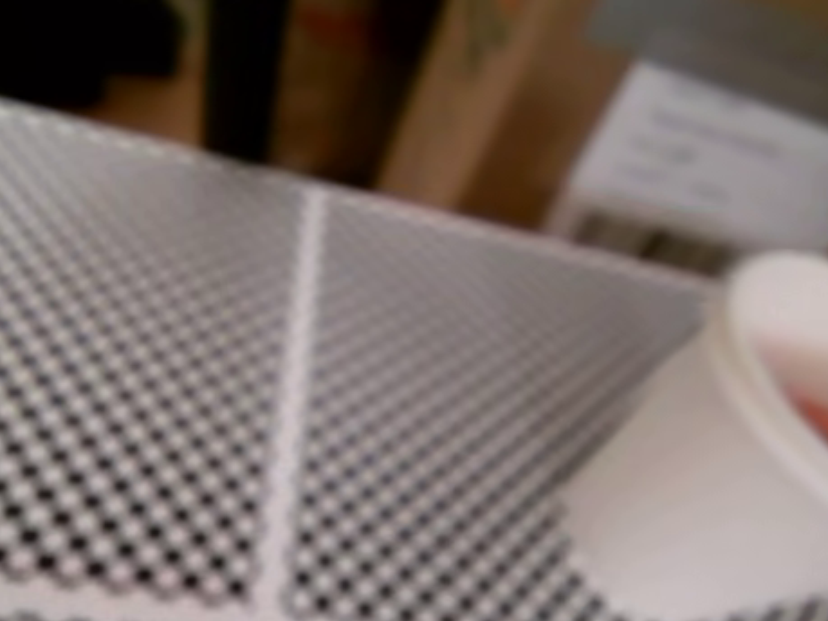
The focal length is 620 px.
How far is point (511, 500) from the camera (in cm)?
22.0
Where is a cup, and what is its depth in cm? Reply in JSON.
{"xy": [726, 502], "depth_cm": 15.3}
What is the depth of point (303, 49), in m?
0.843
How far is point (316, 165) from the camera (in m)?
0.983
